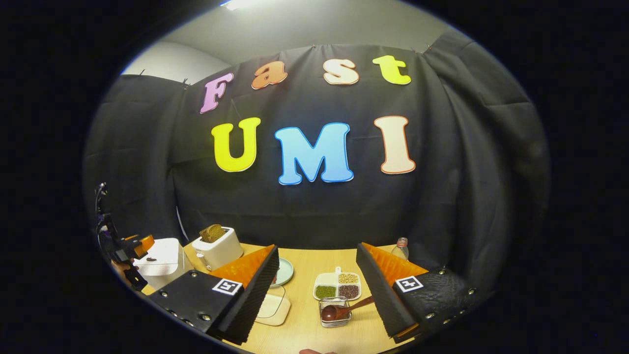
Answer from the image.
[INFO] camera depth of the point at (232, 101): 73.1 cm
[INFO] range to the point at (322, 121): 70.0 cm
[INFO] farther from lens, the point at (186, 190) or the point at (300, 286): The point at (186, 190)
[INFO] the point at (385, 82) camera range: 64.8 cm
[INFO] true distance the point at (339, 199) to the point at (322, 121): 41.9 cm
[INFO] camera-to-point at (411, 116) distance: 63.5 cm
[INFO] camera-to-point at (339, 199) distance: 71.1 cm
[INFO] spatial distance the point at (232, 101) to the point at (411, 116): 100.0 cm
